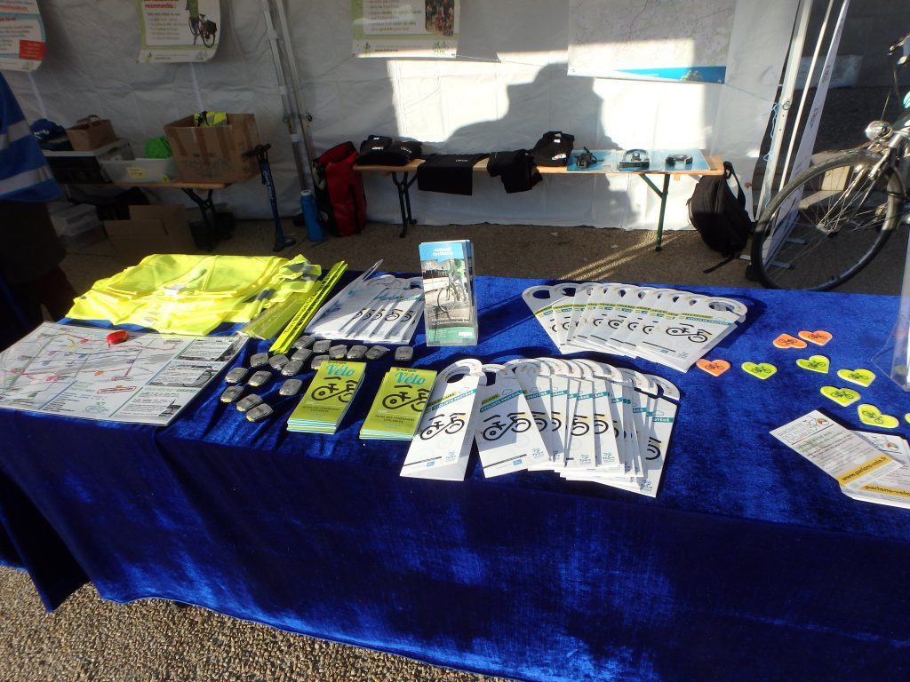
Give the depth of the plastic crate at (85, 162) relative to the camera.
Maybe 382 cm.

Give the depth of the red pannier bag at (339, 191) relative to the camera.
Maybe 368 cm.

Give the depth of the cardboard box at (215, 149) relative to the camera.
Maybe 354 cm.

